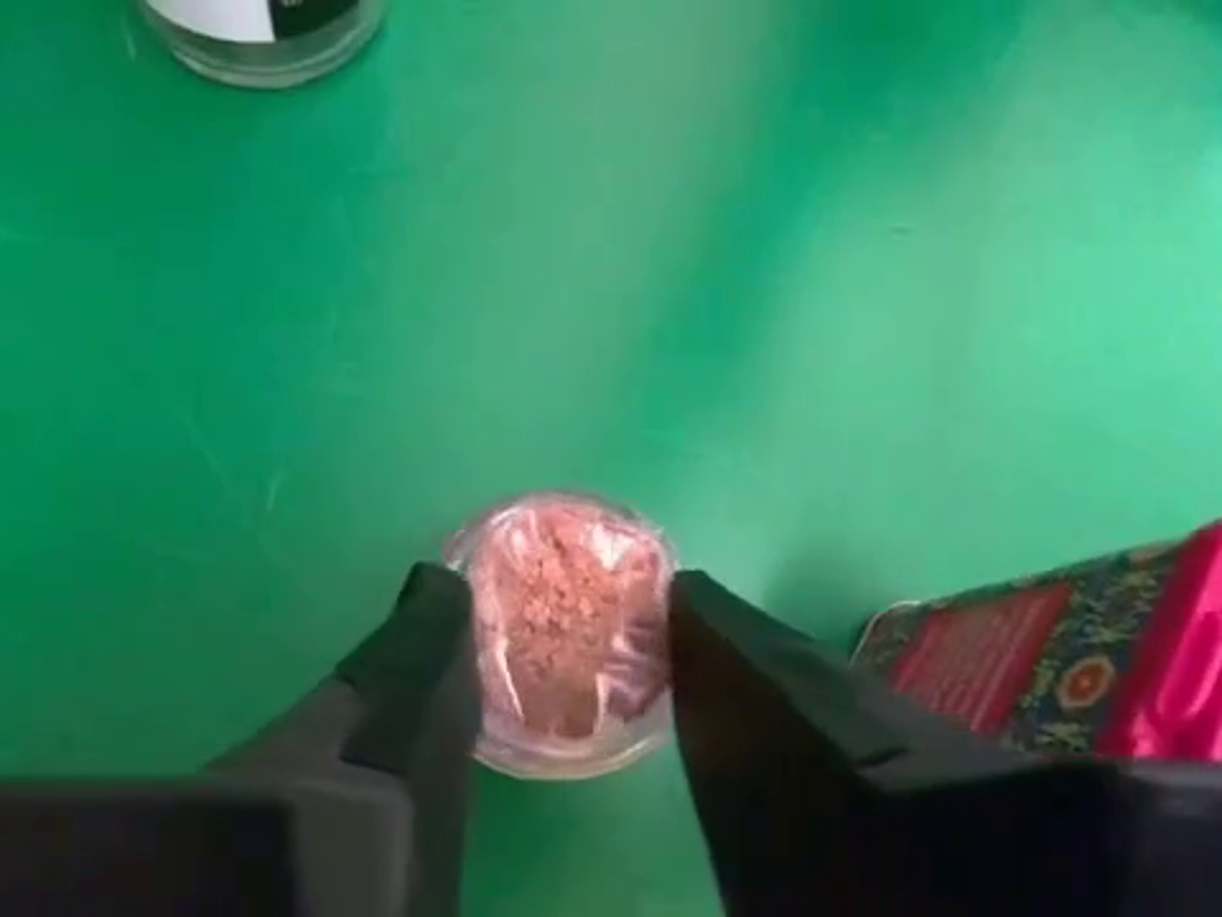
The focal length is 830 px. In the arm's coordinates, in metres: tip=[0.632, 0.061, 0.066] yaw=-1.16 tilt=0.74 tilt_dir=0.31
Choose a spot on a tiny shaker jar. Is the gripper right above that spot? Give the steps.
Tiny shaker jar: at (558, 632)
Where the gripper would land: (575, 604)
Offset right in the picture ~ -0.003 m
Offset up in the picture ~ -0.004 m
Picture right, in the arm's axes = (cos(yaw), sin(yaw)) = (cos(-1.16), sin(-1.16)) = (0.399, -0.917)
Picture up, in the arm's axes = (-sin(yaw), cos(yaw)) = (0.917, 0.399)
Move = offset right * picture right + offset up * picture up = -0.003 * (0.399, -0.917) + (-0.004) * (0.917, 0.399) = (-0.005, 0.001) m
New position = tip + move = (0.632, 0.061) + (-0.005, 0.001) = (0.627, 0.062) m
Length of the move = sqrt((-0.005)**2 + 0.001**2) = 0.005 m
Lined up (within 0.02 m)? 0.005 < 0.02, so yes
